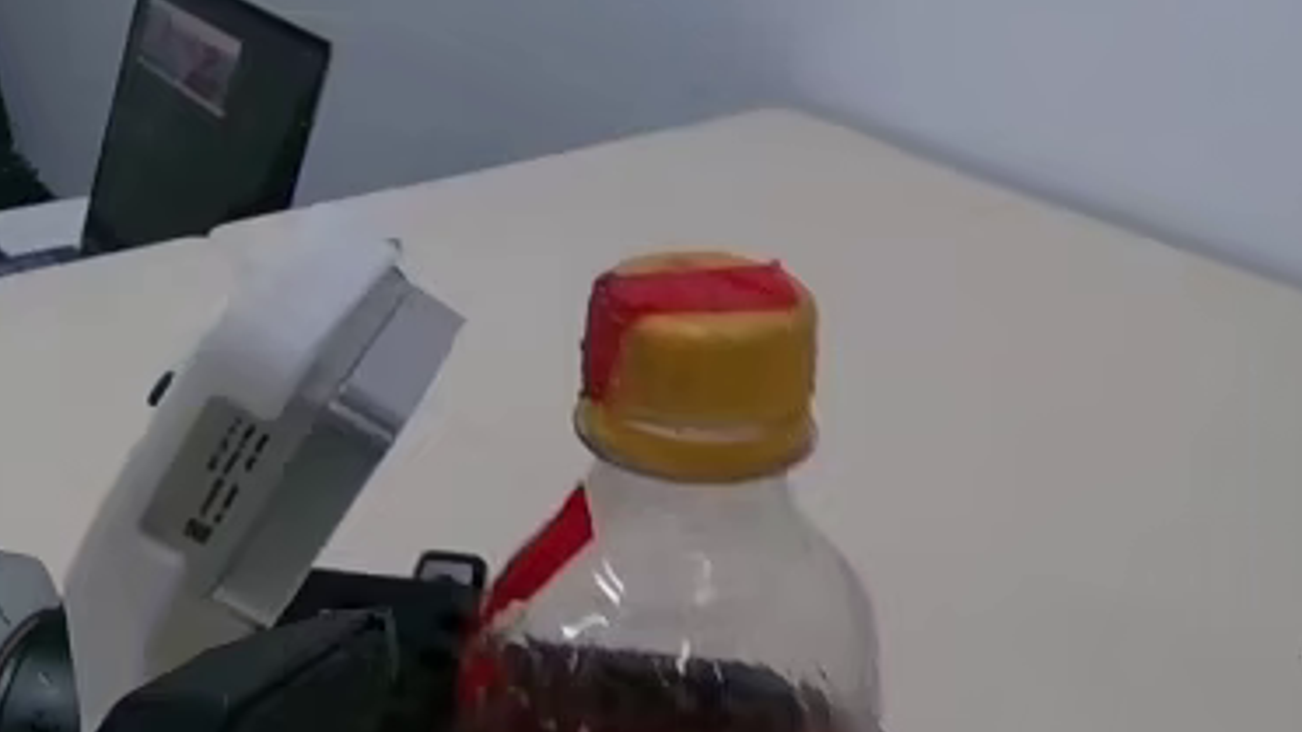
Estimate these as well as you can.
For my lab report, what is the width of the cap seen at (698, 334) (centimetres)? 2.9
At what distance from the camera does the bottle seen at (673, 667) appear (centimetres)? 18.3
